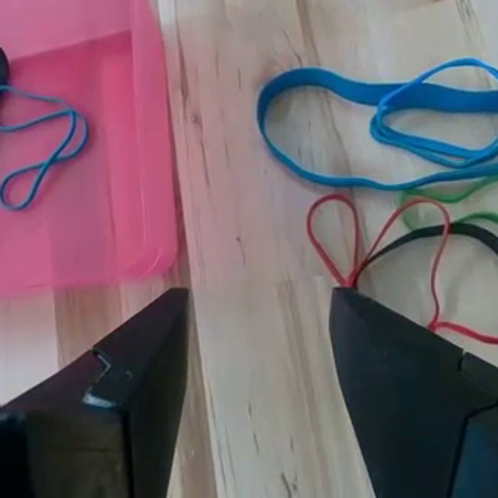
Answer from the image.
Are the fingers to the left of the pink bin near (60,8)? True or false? False
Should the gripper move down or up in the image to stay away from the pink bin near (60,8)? Down
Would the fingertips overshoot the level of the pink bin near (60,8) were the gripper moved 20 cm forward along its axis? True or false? False
